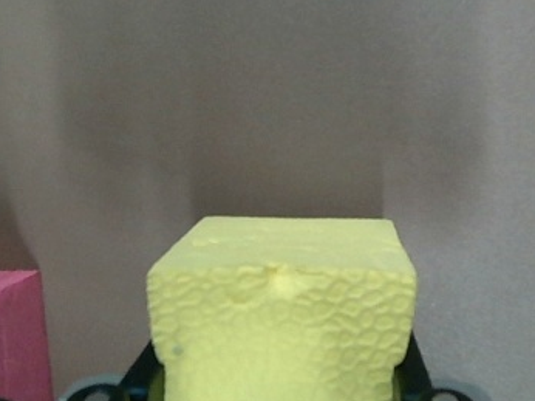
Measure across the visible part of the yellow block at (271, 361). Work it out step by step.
Actual span: about 5.1 cm
Edges: (163, 361), (399, 361)
Apparent span = 399 - 163 = 236 px
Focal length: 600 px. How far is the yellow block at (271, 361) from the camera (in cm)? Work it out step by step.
Distance from the camera = focal length * actual span / apparent span = 600 * 5.1 / 236 = 13.0 cm
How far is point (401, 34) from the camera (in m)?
0.201
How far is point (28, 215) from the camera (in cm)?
21.8
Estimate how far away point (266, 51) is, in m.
0.206
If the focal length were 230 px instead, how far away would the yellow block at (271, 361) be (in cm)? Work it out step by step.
Distance from the camera = focal length * actual span / apparent span = 230 * 5.1 / 236 = 5.0 cm
